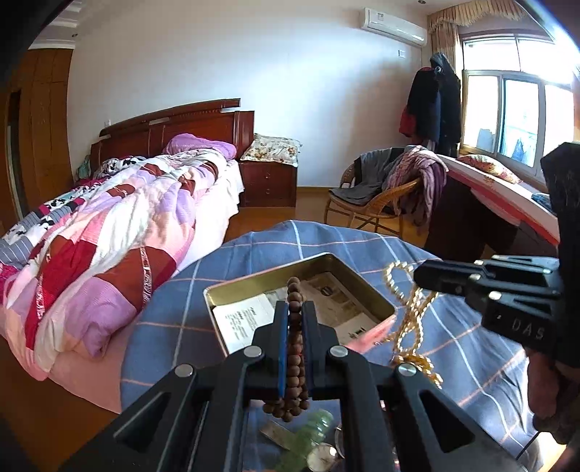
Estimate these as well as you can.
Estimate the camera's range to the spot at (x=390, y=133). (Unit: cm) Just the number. 209.8
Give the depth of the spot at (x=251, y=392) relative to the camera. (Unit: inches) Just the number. 2.5
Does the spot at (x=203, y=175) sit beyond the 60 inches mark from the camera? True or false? False
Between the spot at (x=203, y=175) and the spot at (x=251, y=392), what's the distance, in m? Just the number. 1.232
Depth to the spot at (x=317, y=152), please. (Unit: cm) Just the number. 220.3
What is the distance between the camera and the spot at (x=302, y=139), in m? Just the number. 2.108
